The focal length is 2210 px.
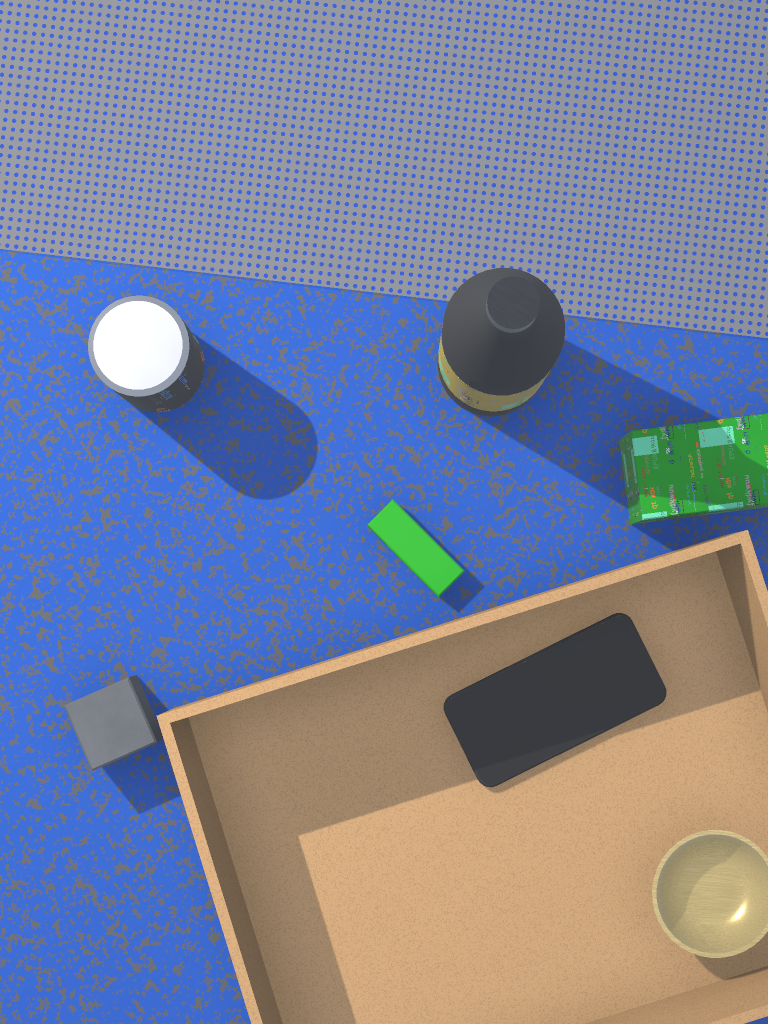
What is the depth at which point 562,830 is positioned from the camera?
1535mm

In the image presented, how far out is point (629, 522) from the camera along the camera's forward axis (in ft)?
5.08

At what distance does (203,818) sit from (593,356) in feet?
1.39

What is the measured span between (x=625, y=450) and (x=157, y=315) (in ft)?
1.10

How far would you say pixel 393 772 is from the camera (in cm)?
153.8

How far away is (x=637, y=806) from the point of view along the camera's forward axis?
1536 millimetres

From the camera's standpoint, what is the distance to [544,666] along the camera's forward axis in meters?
1.53

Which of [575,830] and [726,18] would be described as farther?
[726,18]

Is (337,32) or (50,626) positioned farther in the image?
(337,32)

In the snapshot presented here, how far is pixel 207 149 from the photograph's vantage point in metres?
2.51

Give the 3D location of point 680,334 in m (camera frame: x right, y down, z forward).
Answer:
(0.208, -0.125, 1.553)

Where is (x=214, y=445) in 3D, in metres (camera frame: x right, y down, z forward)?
(-0.119, -0.047, 1.552)

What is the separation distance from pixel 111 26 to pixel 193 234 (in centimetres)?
25.6

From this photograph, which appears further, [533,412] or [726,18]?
[726,18]

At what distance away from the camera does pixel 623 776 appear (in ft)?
5.04

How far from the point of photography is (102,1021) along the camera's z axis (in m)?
1.53

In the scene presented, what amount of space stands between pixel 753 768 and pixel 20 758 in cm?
51.1
